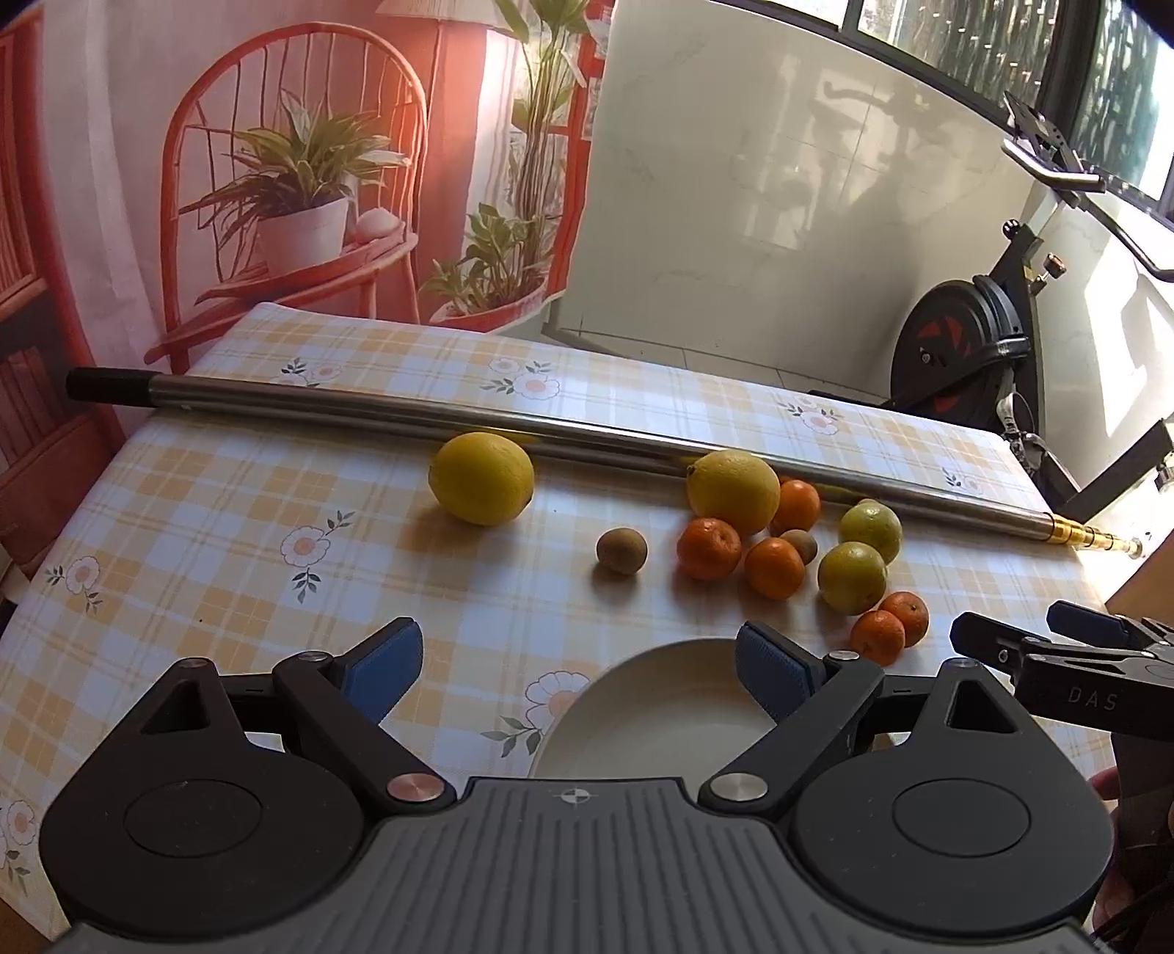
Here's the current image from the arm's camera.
The lemon located at (483, 478) width?
A. 10.0 centimeters
B. 6.0 centimeters
C. 16.6 centimeters
B.
Depth-wise, which is further back, the lemon located at (483, 478) or the round cream ceramic plate located at (666, 713)?
A. the lemon
B. the round cream ceramic plate
A.
Which one is deeper in the image, the exercise bike located at (968, 343) or the long steel tube located at (556, 439)?
A. the long steel tube
B. the exercise bike
B.
